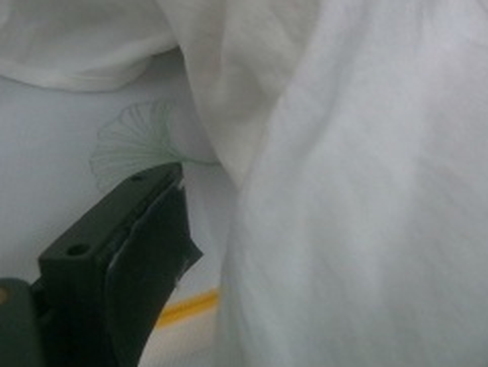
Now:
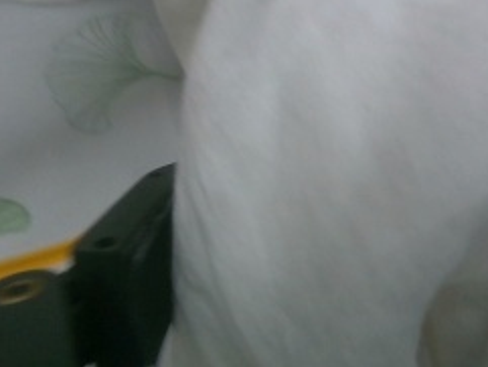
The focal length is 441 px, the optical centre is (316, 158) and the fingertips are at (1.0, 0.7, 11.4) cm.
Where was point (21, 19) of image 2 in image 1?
[68, 107]
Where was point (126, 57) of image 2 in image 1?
[163, 144]
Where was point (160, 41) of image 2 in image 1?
[196, 130]
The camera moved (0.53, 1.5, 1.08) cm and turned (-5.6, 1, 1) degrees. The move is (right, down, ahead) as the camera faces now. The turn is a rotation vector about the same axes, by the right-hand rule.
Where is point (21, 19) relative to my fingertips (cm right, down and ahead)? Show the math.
Match in image 1: (68, 107)
Lens distortion: small
Corrected for the turn = (68, 107) rotated by (5.6, -1, -1) degrees = (52, 66)
Disparity in y = 66 - 19 = 47 px
Pixels from centre = 66 - 158 = -92 px
Depth = (focal length * move down - pixels from centre * move ahead) / disparity = (441 * 1.5 - (-92) * 1.08) / 47 = (661.5 - (-99.36)) / 47 = 760.86 / 47 = 16.2 cm
Right of the camera ~ -11.0 cm
Down from the camera ~ -5.2 cm
From the fingertips = (right, down, depth) - fingertips = (-11.0, -5.2, 16.2) - (1.0, 0.7, 11.4) = (-12.0, -5.9, 4.8) cm
Would the fingertips close on that exact spot? no
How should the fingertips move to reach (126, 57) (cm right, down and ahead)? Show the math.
Match in image 1: (163, 144)
Lens distortion: small
Corrected for the turn = (163, 144) rotated by (5.6, -1, -1) degrees = (153, 103)
Disparity in y = 103 - 57 = 46 px
Pixels from centre = 103 - 158 = -55 px
Depth = (focal length * move down - pixels from centre * move ahead) / disparity = (441 * 1.5 - (-55) * 1.08) / 46 = (661.5 - (-59.4)) / 46 = 720.9 / 46 = 15.7 cm
Right of the camera = (x - centre x) * depth / focal length = (126 - 316) * 15.7 / 441 = -6.8 cm
Down from the camera = (y - centre y) * depth / focal length = (57 - 158) * 15.7 / 441 = -3.6 cm
From the fingertips = (right, down, depth) - fingertips = (-6.8, -3.6, 15.7) - (1.0, 0.7, 11.4) = (-7.8, -4.3, 4.3) cm
Would the fingertips close on that exact spot? no
